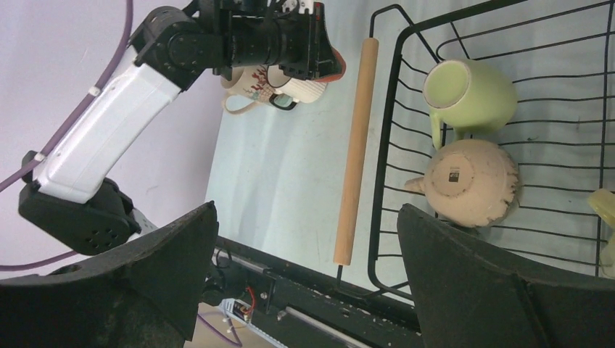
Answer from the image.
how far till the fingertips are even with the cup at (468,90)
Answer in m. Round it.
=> 0.19 m
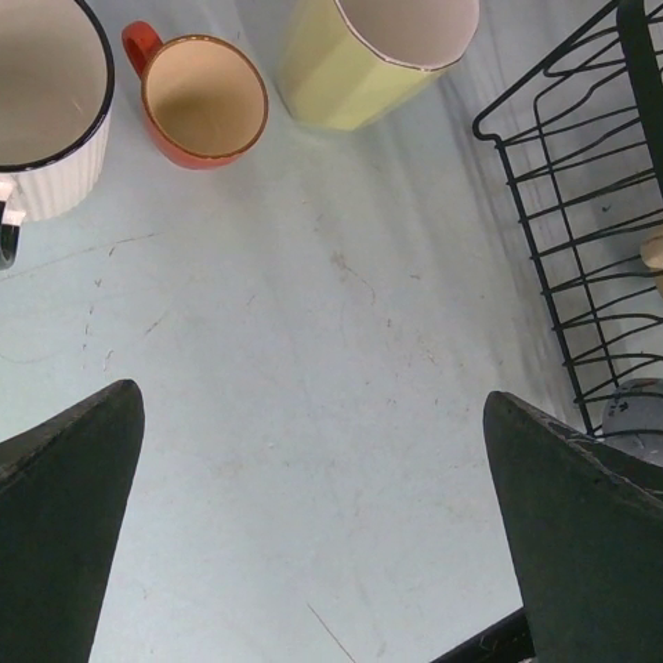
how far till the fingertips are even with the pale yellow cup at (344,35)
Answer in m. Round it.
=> 0.20 m
